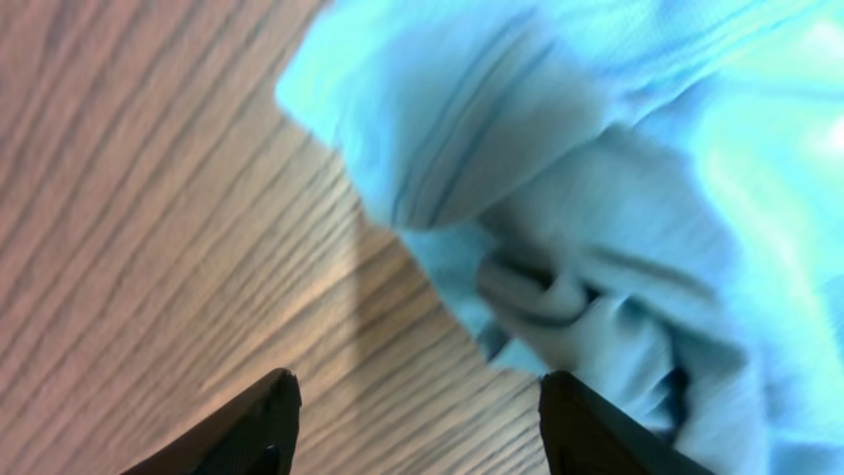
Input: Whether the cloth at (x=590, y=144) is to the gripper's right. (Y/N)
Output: Y.
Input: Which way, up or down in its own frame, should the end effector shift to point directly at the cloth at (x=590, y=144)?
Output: You'd move up.
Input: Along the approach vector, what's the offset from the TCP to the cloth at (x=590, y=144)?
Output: About 4.9 centimetres, forward only.
